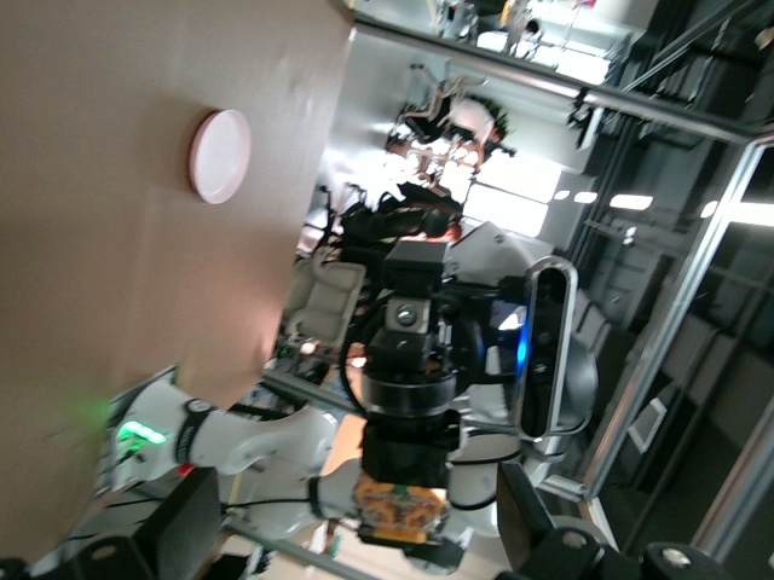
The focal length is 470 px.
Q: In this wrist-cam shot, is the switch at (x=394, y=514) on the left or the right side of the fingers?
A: Right.
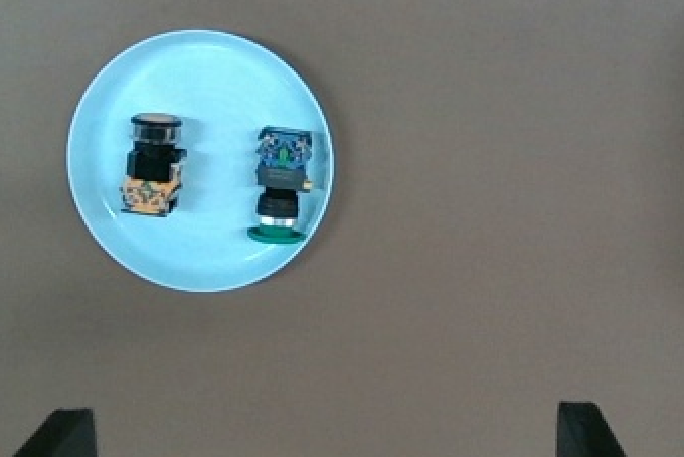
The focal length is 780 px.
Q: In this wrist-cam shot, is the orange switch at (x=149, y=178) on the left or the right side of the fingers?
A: Left.
